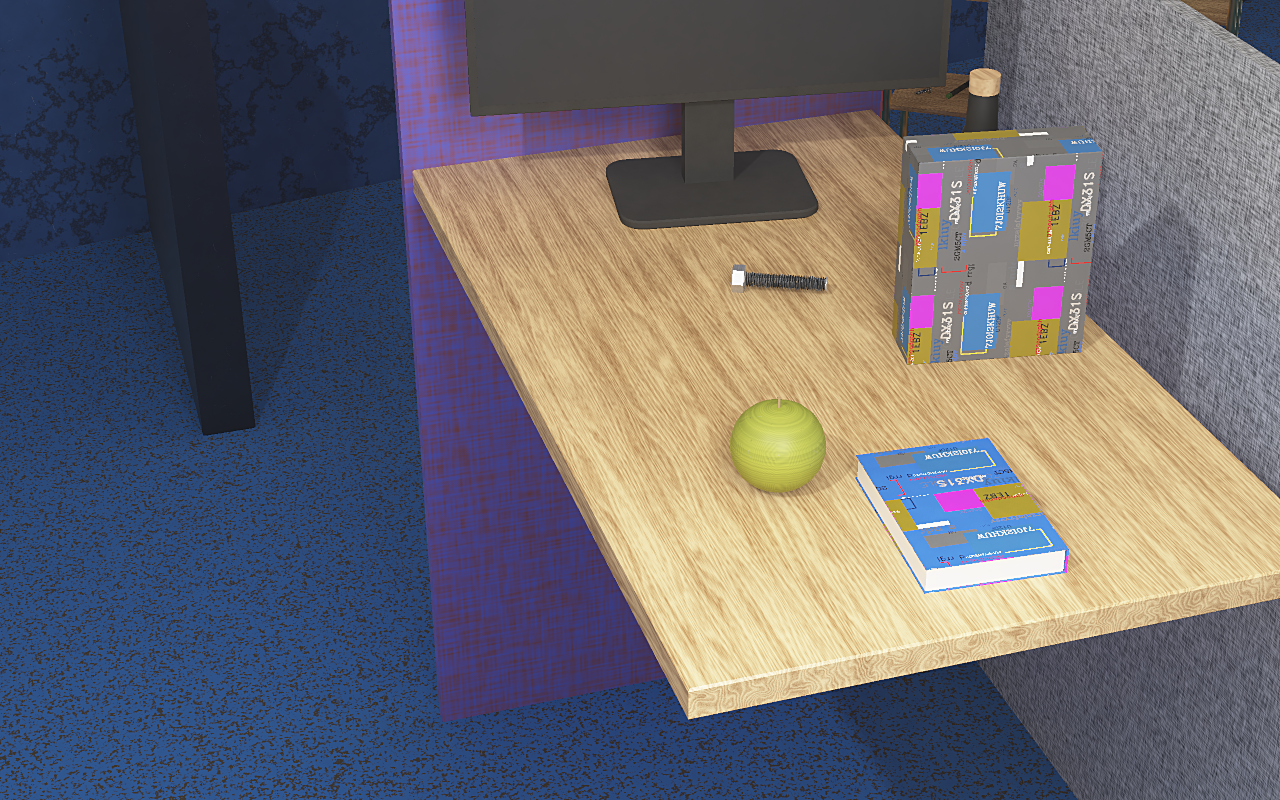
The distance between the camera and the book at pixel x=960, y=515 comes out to 1.8 m.
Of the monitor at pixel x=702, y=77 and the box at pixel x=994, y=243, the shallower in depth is the box.
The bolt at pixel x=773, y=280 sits 2.2 m from the camera.
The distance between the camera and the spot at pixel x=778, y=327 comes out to 2.1 m.
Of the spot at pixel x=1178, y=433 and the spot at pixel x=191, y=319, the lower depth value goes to the spot at pixel x=1178, y=433.
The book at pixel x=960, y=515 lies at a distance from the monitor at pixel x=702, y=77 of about 0.7 m.
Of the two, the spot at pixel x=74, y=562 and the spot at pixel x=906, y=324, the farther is the spot at pixel x=74, y=562.
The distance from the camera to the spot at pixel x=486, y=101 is 2.3 m.
